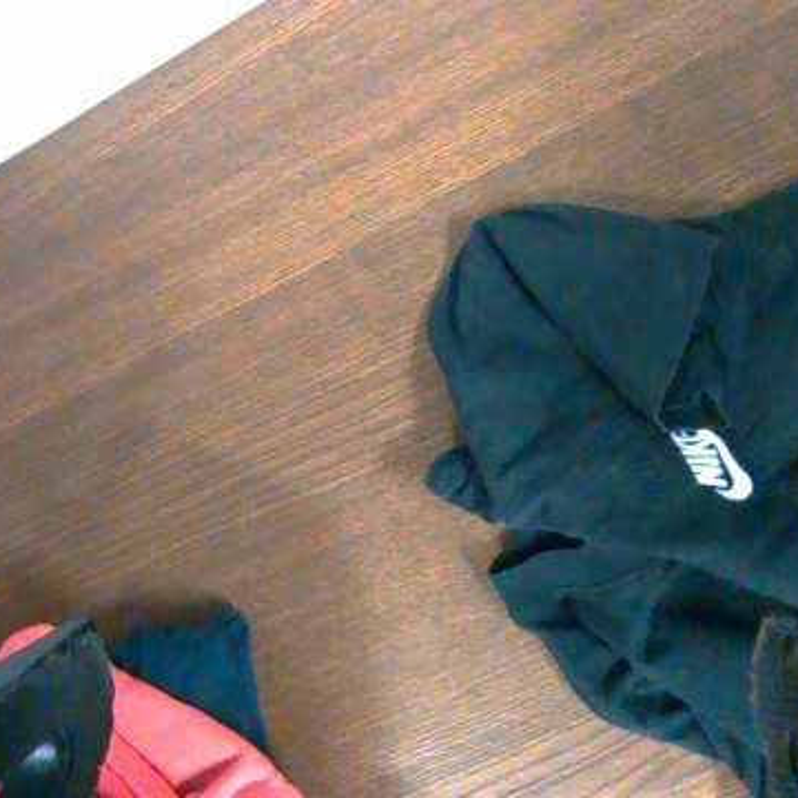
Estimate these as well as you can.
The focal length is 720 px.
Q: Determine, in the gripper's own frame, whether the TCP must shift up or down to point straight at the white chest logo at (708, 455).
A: Down
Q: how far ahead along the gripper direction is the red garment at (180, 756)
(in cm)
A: 12.4 cm
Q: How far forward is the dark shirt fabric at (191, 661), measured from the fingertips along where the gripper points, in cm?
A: 16.0 cm
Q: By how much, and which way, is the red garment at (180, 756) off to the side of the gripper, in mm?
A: 102 mm to the left
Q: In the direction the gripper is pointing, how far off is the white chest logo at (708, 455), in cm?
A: 19.0 cm
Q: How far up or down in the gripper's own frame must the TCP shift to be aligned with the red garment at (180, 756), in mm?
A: 183 mm down
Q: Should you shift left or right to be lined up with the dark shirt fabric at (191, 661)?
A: Left
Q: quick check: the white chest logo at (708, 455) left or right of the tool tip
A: Right
